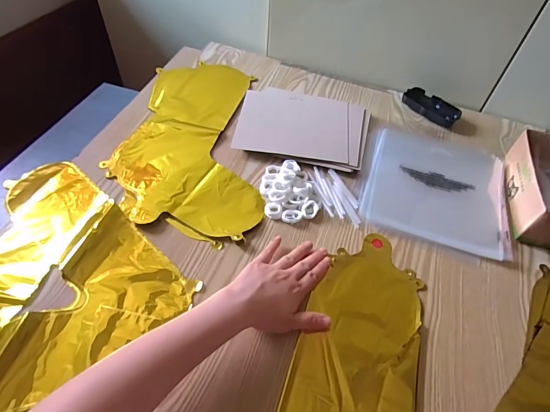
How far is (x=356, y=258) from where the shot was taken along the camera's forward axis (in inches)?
19.41

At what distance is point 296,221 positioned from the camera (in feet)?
1.711

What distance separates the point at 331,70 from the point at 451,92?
0.814ft

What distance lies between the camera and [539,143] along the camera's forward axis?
1.941ft

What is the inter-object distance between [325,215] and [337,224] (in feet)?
0.074

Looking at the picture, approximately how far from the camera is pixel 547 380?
0.409 meters

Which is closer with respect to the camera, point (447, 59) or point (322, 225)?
point (322, 225)

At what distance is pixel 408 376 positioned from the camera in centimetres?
39.8

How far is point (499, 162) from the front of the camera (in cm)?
63.2

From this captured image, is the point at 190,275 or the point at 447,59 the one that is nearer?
the point at 190,275

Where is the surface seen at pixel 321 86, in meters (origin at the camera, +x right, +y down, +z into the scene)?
(0.096, -0.250, 0.752)

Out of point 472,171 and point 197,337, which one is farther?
point 472,171

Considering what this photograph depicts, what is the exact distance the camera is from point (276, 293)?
15.91 inches

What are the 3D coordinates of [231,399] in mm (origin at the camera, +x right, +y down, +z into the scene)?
(-46, 201, 375)

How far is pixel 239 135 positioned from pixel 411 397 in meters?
0.444

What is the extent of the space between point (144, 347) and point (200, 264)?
16.4 centimetres

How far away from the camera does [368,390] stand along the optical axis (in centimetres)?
38.7

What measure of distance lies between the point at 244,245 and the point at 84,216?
0.220 m

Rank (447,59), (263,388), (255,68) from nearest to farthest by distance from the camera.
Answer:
(263,388)
(447,59)
(255,68)

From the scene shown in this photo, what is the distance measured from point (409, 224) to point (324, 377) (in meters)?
0.259

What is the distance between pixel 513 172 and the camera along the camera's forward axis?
0.580 meters

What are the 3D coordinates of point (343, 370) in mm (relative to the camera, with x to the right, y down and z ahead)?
(76, 182, 399)

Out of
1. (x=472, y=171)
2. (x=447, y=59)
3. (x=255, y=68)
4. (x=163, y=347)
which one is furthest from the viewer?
(x=255, y=68)
